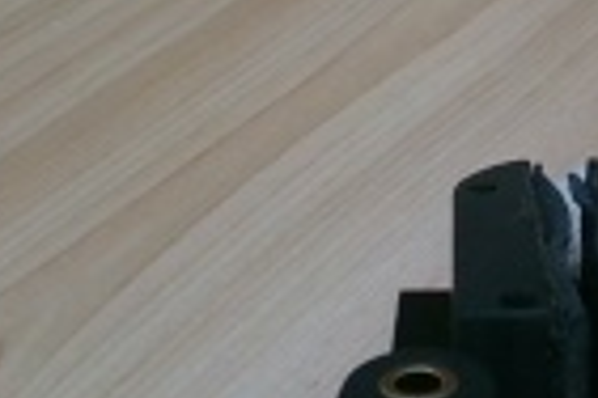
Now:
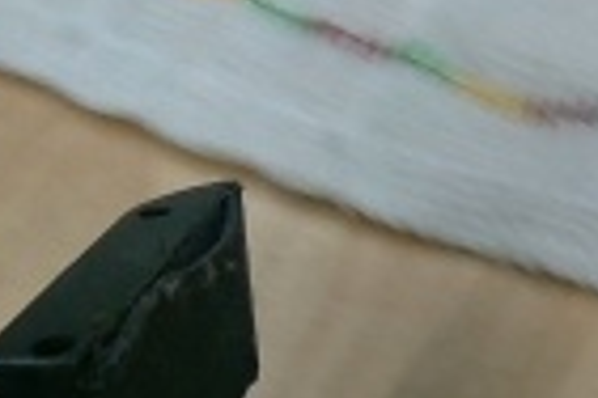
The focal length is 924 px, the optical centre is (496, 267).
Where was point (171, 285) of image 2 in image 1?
on the gripper
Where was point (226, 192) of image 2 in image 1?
on the gripper
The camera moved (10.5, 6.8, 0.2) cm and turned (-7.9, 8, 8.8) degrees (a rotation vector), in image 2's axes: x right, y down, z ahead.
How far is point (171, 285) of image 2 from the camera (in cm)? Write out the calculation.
Same point in image 1: it moves with the camera, so can't triangulate
Depth: about 8.0 cm
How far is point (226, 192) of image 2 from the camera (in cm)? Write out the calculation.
Same point in image 1: it moves with the camera, so can't triangulate
Depth: about 9.5 cm
